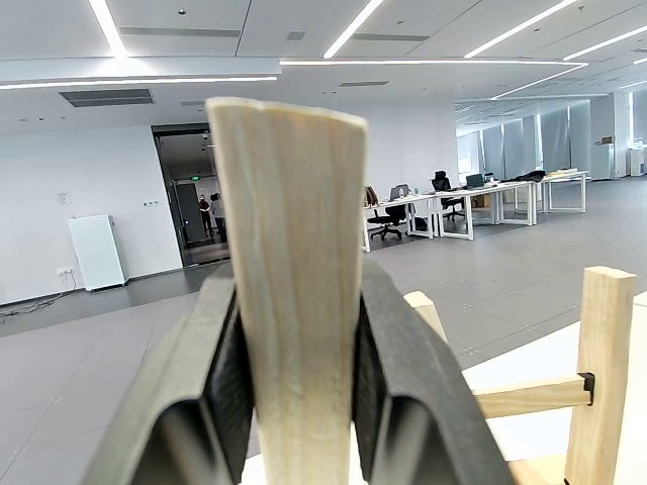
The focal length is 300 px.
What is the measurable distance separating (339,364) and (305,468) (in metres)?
0.03

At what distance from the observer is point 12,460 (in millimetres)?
1244

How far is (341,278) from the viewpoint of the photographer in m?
0.06

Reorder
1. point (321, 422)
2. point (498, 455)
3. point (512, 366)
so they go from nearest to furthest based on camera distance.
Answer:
point (498, 455) < point (321, 422) < point (512, 366)

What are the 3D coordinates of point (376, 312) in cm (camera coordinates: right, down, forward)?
(1.2, 1.2, 6.3)

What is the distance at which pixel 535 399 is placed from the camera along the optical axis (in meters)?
0.22

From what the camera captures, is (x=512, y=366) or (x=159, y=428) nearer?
(x=159, y=428)

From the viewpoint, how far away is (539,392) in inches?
8.59

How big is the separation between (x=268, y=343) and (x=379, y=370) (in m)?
0.02

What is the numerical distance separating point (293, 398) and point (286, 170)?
0.05 m

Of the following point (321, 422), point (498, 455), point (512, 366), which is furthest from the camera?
point (512, 366)

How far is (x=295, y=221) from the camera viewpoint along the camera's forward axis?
61 millimetres

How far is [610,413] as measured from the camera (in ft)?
0.72

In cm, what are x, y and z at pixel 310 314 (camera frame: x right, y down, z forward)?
(-0.2, 1.3, 6.4)

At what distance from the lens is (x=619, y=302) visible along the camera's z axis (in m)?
0.20

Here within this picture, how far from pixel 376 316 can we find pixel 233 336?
0.097 feet

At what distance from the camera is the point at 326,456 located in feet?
0.25

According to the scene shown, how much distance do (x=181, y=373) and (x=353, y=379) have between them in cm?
3.6

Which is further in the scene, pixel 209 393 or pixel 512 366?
pixel 512 366

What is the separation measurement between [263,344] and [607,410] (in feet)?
0.94

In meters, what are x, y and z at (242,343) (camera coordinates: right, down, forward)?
(-0.017, 0.019, 0.067)

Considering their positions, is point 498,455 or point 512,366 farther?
point 512,366

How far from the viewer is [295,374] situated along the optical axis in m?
0.07
